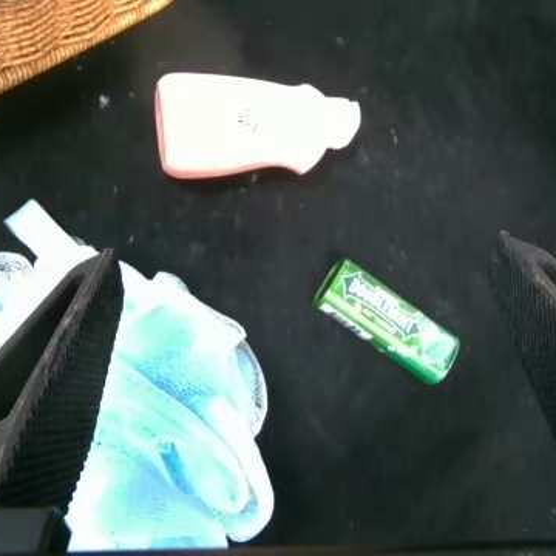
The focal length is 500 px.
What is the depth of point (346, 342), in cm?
27.3
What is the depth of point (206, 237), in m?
0.27
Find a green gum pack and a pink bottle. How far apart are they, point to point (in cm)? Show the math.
Green gum pack: pixel (355, 298), depth ≈ 26.4 cm
Pink bottle: pixel (238, 124), depth ≈ 25.6 cm
Difference across the image ≈ 10.9 cm
Depth difference = 26.4 − 25.6 = 0.8 cm
Total distance = √(difference across the image² + depth difference²) = √(10.9² + 0.8²) = 10.9 cm
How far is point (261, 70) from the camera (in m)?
0.30
